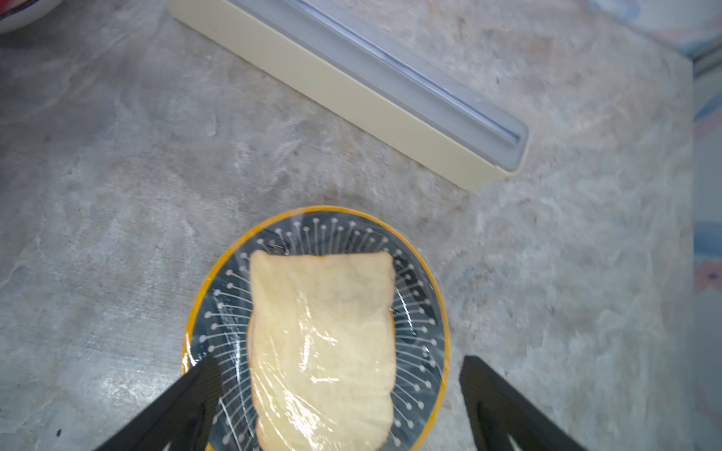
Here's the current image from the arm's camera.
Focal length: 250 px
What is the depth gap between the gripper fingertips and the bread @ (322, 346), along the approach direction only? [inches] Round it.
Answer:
3 in
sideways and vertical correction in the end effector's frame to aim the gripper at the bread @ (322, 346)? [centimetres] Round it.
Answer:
left by 2 cm and down by 7 cm
